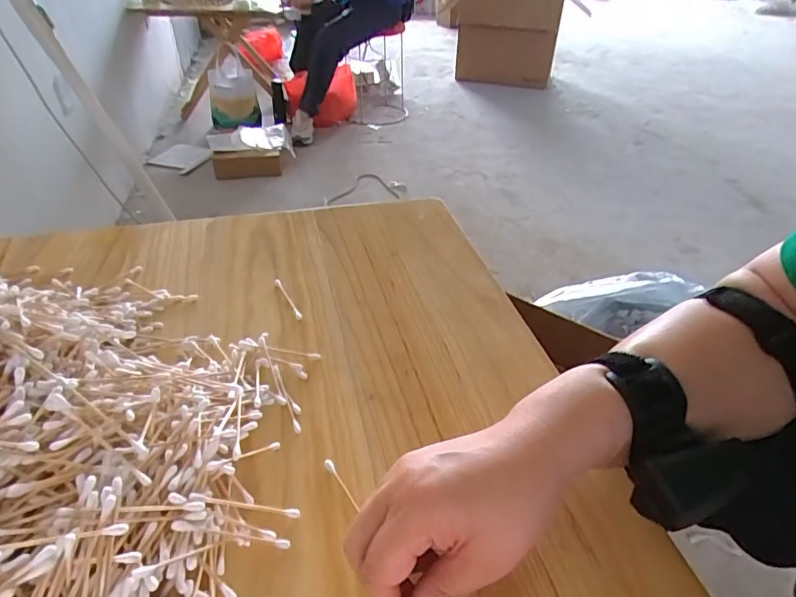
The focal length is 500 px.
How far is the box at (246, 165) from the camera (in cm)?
182.5
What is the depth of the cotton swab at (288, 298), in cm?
51.5
